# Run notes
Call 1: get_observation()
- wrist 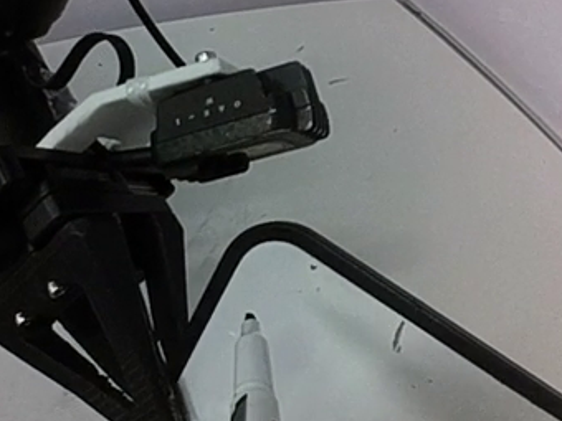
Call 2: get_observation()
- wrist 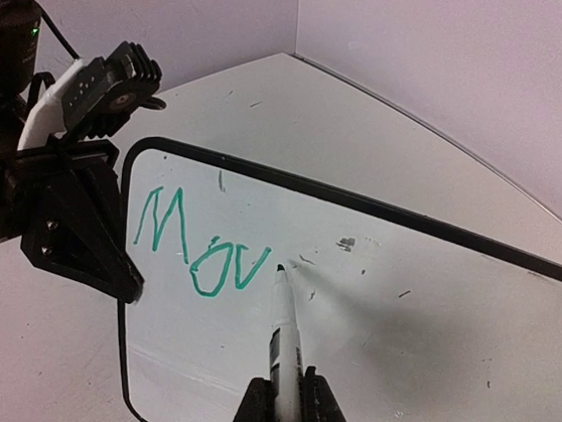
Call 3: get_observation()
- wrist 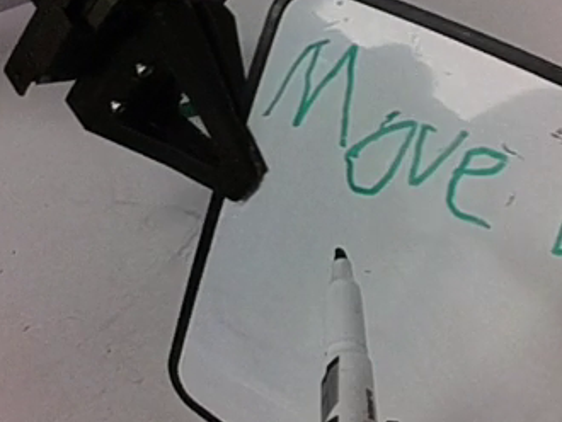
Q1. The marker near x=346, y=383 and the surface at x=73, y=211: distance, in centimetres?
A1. Just about 33.1 cm.

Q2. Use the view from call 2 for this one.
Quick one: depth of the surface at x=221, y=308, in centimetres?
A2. That's 15.8 cm.

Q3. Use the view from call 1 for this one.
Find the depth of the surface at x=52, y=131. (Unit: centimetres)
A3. About 17.1 cm from the camera.

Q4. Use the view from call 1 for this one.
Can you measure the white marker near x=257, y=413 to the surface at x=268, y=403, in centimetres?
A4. Best guess: 0.4 cm.

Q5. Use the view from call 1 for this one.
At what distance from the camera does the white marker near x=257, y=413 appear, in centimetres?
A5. About 10.0 cm from the camera.

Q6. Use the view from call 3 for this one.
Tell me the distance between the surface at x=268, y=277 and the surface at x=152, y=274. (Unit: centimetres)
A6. I'd say 14.6 cm.

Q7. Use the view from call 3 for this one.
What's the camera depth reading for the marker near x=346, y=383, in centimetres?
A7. That's 9.9 cm.

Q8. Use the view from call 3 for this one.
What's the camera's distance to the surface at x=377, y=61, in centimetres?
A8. It's roughly 19.1 cm from the lens.

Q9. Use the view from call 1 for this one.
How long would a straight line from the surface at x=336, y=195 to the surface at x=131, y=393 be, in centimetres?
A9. Estimated: 30.5 cm.

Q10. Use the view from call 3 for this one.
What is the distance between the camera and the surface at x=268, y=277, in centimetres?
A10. Roughly 23.5 cm.

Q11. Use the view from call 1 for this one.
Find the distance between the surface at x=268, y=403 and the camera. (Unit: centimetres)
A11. The surface at x=268, y=403 sits about 10.3 cm away.

